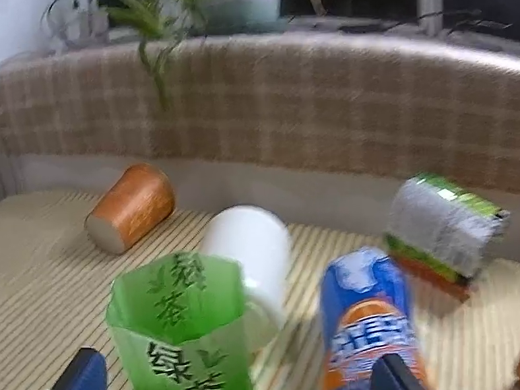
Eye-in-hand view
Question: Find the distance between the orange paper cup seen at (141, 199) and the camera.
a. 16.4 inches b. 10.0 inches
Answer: a

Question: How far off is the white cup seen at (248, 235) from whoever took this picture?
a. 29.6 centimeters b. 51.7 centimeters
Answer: a

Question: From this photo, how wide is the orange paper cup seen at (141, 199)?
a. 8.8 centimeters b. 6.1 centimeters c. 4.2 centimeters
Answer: b

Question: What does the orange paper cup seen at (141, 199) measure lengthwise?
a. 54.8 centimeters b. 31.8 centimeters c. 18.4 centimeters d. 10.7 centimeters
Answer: d

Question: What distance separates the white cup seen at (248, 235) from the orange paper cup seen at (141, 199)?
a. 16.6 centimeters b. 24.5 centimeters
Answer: a

